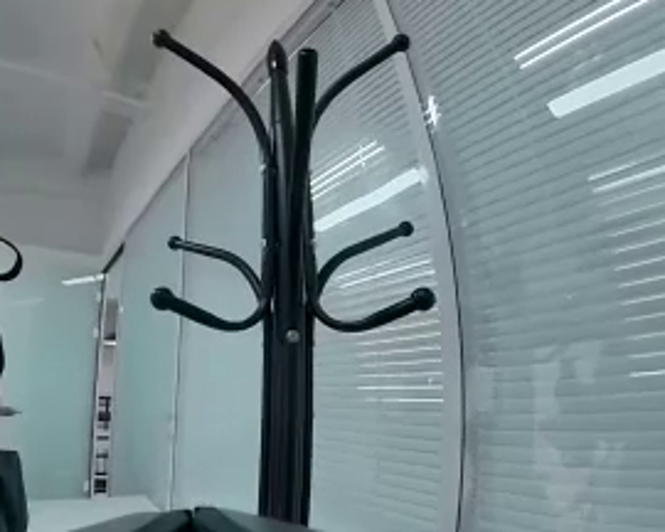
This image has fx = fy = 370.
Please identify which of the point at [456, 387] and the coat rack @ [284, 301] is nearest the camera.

the coat rack @ [284, 301]

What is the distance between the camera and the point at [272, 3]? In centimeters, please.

156.3 cm

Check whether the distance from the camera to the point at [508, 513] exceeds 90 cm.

no

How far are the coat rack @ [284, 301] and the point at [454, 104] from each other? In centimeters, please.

64.7 cm

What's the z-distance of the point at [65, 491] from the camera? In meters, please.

2.515 m

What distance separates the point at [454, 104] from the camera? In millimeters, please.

836 mm

